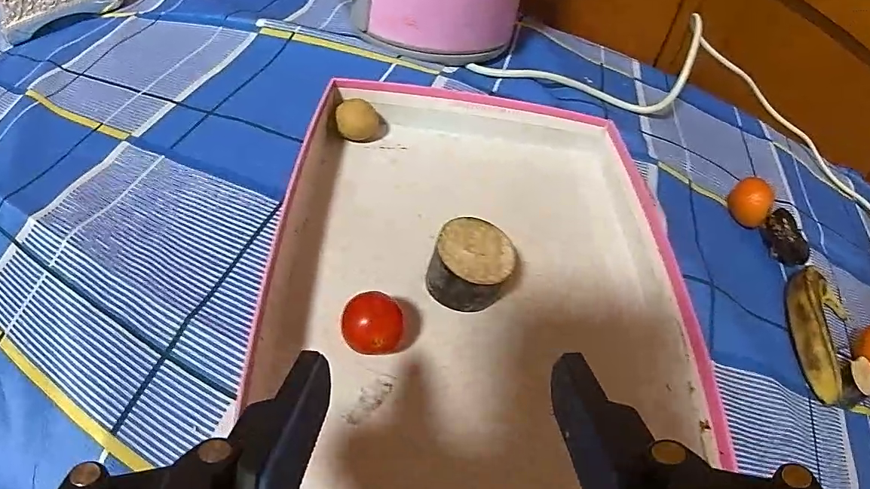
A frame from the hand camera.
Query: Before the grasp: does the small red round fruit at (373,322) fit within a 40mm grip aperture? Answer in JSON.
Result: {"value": true}
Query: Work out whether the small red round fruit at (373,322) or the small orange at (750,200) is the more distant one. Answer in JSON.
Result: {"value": "small orange"}
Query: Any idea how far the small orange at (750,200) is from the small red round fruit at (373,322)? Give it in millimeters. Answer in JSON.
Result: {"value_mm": 295}
